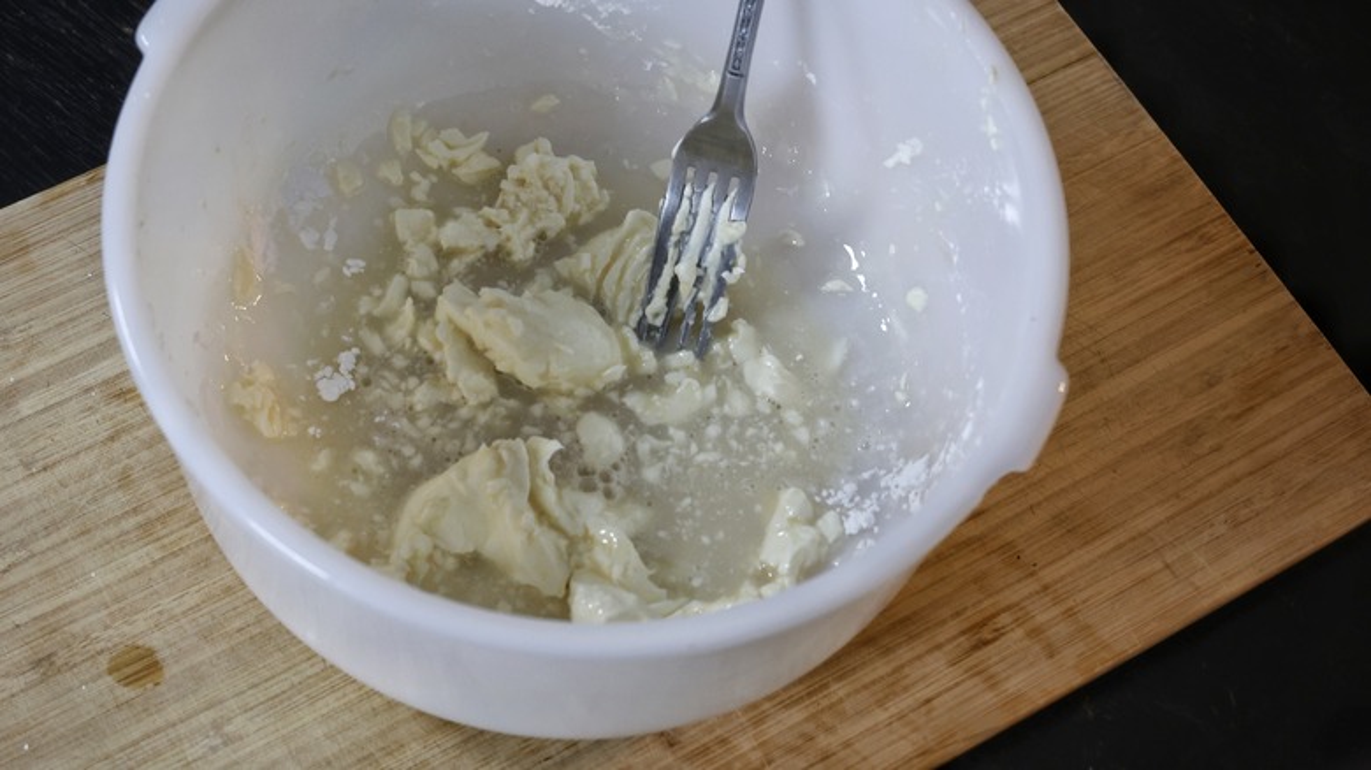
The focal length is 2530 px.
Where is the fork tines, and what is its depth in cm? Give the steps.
Location: (695, 255)
Edge pixels: (677, 347), (716, 169)
Apparent size = √((716 − 677)² + (347 − 169)²) = 182 px
Physical size ≈ 4.6 cm
Distance = focal length × physical size / apparent size = 2530 × 4.6 / 182 = 63.9 cm
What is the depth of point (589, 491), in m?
0.615
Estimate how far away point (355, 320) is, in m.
0.637
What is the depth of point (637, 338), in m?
0.642
